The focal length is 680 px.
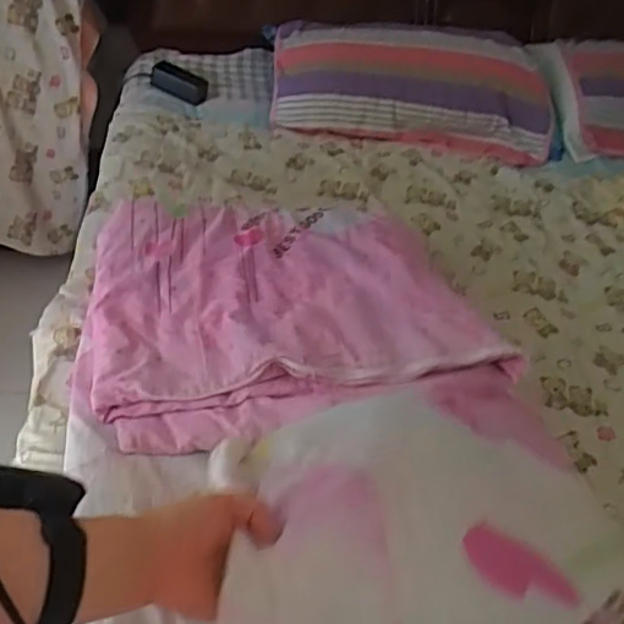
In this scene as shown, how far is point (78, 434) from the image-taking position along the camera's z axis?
2.694 feet

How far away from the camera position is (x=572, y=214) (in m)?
1.479

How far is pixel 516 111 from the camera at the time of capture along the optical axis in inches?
65.46

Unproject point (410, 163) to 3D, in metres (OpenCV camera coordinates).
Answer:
(0.227, -0.343, 1.580)

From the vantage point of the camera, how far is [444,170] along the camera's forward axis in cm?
154.2

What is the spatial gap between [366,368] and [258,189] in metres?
0.650

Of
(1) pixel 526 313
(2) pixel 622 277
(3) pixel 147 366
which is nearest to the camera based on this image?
(3) pixel 147 366

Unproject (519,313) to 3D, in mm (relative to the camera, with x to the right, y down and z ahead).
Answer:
(353, 3, 1166)

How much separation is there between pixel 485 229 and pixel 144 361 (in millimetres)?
787

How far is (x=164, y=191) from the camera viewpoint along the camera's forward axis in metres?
1.314

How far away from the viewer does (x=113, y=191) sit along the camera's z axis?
4.200 ft

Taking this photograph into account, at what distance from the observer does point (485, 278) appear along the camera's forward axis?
1.241 m

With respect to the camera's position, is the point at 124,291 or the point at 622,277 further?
the point at 622,277

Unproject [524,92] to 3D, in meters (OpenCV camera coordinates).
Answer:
(0.520, -0.539, 1.680)

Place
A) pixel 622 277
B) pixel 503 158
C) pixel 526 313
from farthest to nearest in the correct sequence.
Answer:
pixel 503 158 > pixel 622 277 > pixel 526 313

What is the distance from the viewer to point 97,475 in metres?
0.774

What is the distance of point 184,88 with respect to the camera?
1.658 m

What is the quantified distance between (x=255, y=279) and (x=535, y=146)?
0.990 meters

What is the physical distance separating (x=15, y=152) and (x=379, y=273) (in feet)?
3.361

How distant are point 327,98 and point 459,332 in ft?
2.826

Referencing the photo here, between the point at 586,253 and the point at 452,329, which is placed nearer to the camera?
the point at 452,329

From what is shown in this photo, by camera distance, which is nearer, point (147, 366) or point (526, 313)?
point (147, 366)

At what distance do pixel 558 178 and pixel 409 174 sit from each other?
0.362 m
